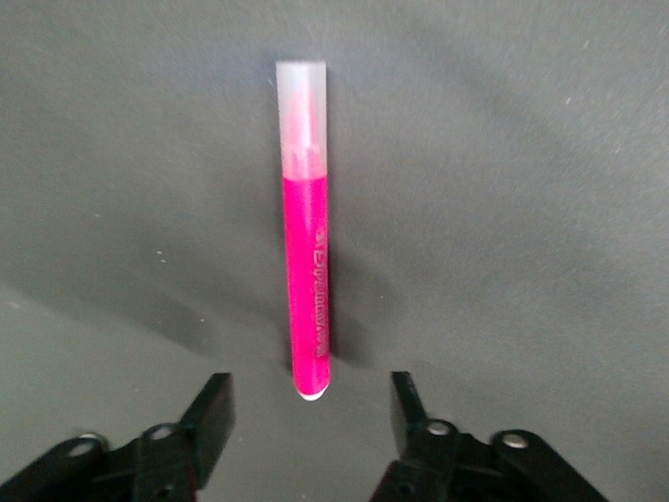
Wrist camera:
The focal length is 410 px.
Operator: Looking at this photo, is pixel <239, 472> or pixel <471, 215> farther from where the picture was taken? Tell me briefly.
Robot: That's pixel <239, 472>.
Operator: Looking at this photo, is pixel <224, 25> or pixel <270, 238> farther from where the picture was taken? Tell me briefly.
Robot: That's pixel <270, 238>.
Operator: Looking at this photo, is pixel <246, 351> or pixel <448, 123> farther from where the picture was taken? Tell me briefly.
Robot: That's pixel <246, 351>.
Operator: Distance of pixel <274, 66> from the lens in mm? Tell me briefly.
Robot: Around 128 millimeters.
